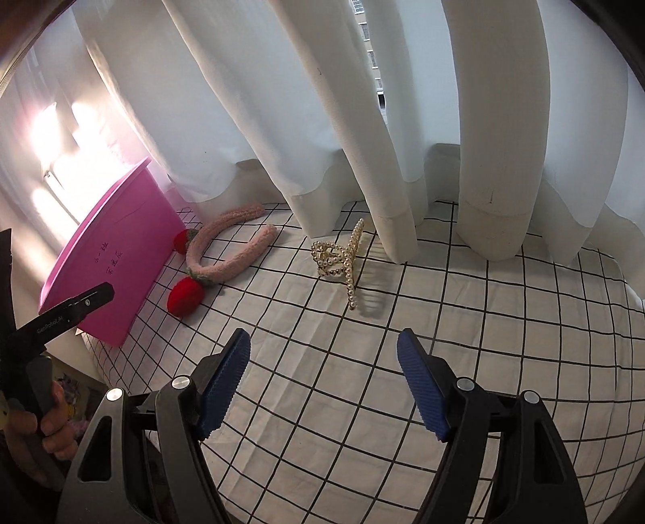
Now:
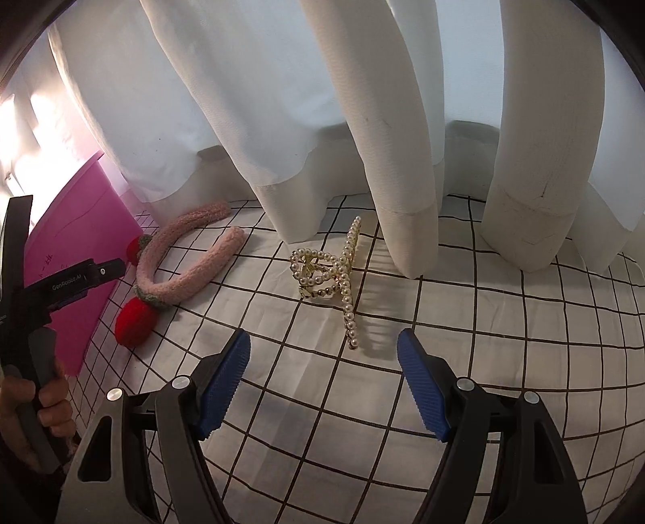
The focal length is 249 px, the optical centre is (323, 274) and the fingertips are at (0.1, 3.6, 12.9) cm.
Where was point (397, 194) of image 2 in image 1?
[379, 203]
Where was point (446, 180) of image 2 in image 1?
[430, 190]
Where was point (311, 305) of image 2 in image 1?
[325, 281]
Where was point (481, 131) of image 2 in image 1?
[458, 150]
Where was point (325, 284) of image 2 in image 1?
[336, 266]
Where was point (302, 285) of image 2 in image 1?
[320, 267]
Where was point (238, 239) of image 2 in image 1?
[272, 234]
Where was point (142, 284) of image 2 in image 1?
[193, 267]
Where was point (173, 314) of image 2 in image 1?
[218, 290]
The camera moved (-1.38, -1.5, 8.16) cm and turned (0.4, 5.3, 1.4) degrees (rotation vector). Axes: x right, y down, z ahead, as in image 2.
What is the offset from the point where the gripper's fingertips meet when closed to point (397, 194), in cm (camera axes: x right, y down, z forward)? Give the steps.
Match in image 1: (379, 203)
Lens distortion: small
With the camera's turn undone = (379, 203) rotated by (-0.4, -5.3, -1.4) degrees = (353, 205)
Shift in x = 353 - 397 = -44 px
Pixels from centre = 353 - 323 = 30 px
Depth = (focal length * move right - pixels from centre * move ahead) / shift = (249 * (-1.38) - 30 * 8.16) / (-44) = (-343.62 - 244.8) / (-44) = -588.42 / (-44) = 13.4 cm
Right of the camera ~ 4.3 cm
Down from the camera ~ -4.7 cm
From the fingertips = (right, down, depth) - fingertips = (4.3, -4.7, 13.4) - (0.1, 3.6, 12.9) = (4.2, -8.3, 0.5) cm
Would the fingertips close on that exact spot? no
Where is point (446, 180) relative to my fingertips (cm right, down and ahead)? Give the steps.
Match in image 1: (430, 190)
Lens distortion: too large to triangulate
Depth ~ 22.6 cm
Right of the camera ~ 13.0 cm
Down from the camera ~ -10.0 cm
From the fingertips = (right, down, depth) - fingertips = (13.0, -10.0, 22.6) - (0.1, 3.6, 12.9) = (12.9, -13.6, 9.7) cm
Would the fingertips close on that exact spot? no
